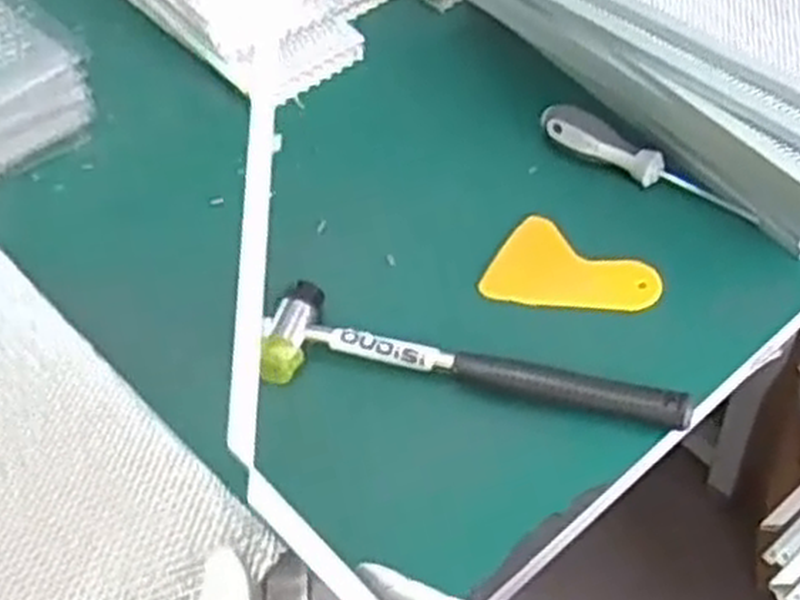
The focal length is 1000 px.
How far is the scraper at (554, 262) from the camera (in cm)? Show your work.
Edge pixels: (489, 261), (663, 290)
Actual size across the view ≈ 10.9 cm
Size in pixels = sqrt((663 - 489)^2 + (290 - 261)^2) = 176 px
Distance = focal length * actual size / size in pixels = 1000 * 10.9 / 176 = 61.9 cm
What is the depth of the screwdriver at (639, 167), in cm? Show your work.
Edge pixels: (541, 112), (758, 222)
Actual size across the view ≈ 16.0 cm
Size in pixels = sqrt((758 - 541)^2 + (222 - 112)^2) = 243 px
Distance = focal length * actual size / size in pixels = 1000 * 16.0 / 243 = 65.8 cm
